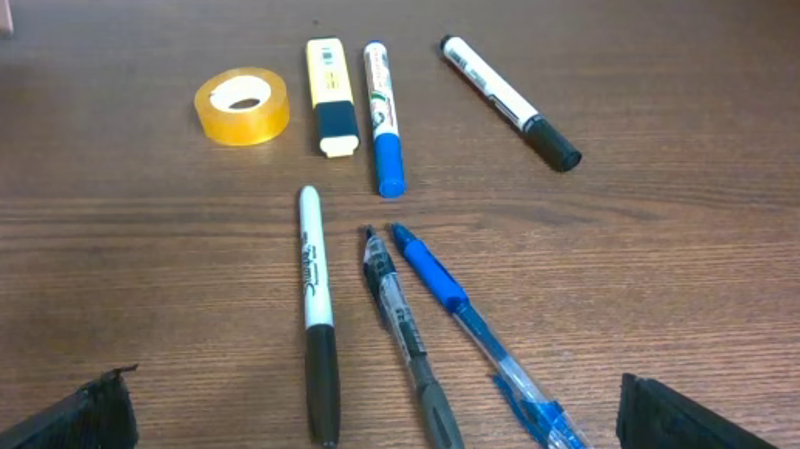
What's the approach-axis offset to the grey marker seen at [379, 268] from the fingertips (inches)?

roughly 5.3 in

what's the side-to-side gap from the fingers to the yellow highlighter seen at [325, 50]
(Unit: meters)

0.040 m to the left

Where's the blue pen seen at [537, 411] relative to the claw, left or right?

right

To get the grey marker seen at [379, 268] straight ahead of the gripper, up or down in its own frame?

down

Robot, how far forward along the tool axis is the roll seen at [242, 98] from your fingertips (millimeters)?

roughly 238 mm

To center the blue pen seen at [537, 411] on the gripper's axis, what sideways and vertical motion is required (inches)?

2.4 in to the right; 3.2 in down

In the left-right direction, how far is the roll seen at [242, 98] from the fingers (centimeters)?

8.7 cm to the left

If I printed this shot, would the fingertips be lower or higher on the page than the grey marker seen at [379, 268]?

lower

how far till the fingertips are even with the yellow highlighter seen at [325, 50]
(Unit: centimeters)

roughly 28.8 cm

